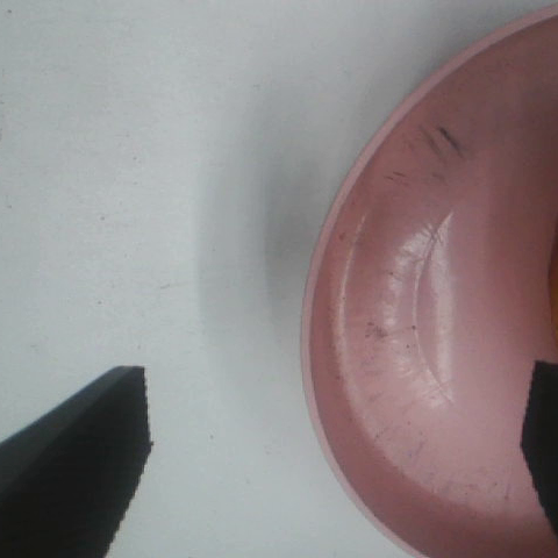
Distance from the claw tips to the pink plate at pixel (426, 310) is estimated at 10 cm.
